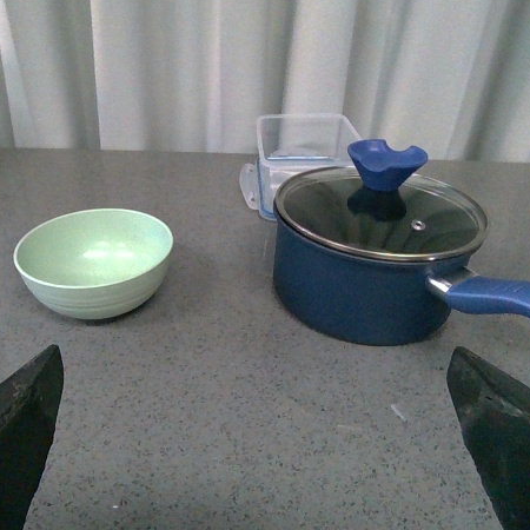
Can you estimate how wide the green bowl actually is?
The physical width of the green bowl comes out to 123 mm.

